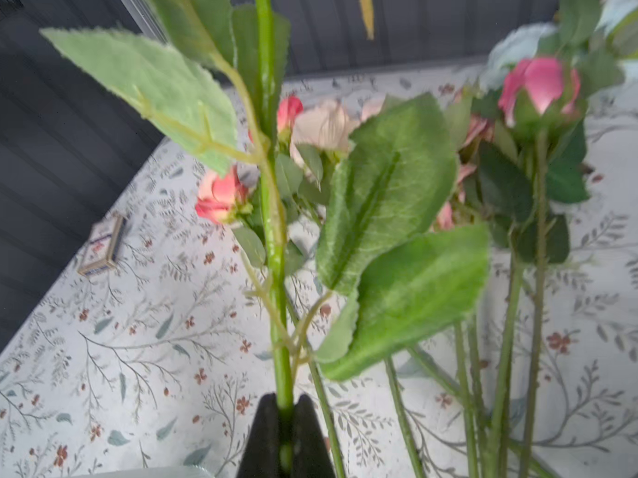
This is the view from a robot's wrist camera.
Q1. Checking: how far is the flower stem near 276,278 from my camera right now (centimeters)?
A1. around 8.2cm

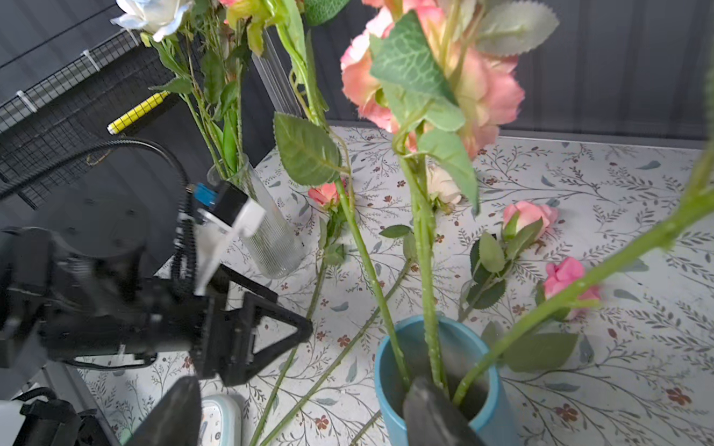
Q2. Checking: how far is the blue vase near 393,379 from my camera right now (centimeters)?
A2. around 24.8cm

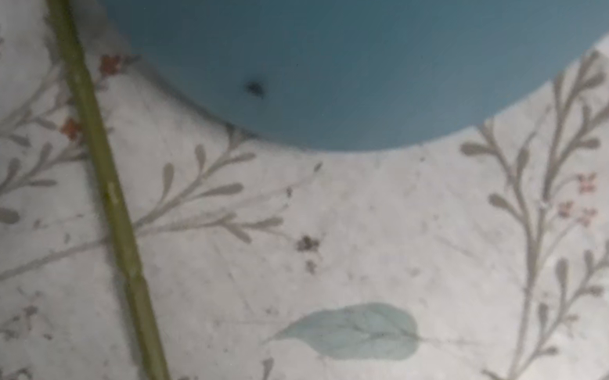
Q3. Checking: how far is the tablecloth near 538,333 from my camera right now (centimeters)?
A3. around 10.2cm

